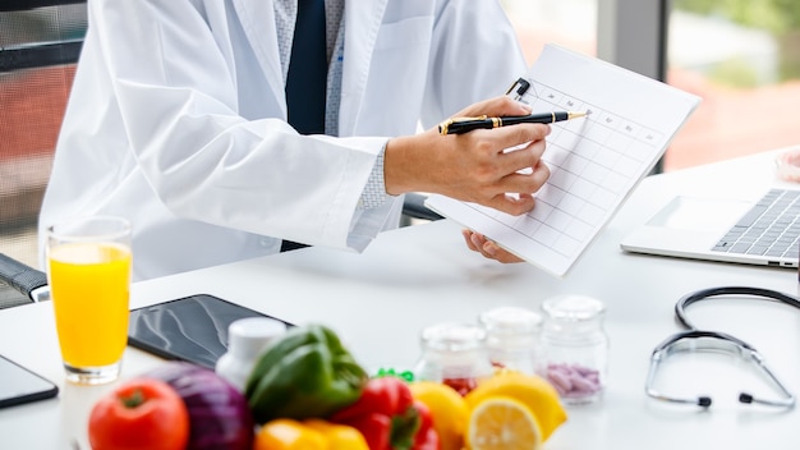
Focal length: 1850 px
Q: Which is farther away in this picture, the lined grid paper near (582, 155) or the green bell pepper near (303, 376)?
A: The lined grid paper.
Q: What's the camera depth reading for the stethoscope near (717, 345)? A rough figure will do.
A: 1.6 metres.
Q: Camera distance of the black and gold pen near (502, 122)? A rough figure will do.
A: 1.8 metres.
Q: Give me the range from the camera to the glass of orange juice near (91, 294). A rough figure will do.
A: 1.5 metres.
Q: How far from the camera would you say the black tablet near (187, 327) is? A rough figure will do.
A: 1.7 metres.
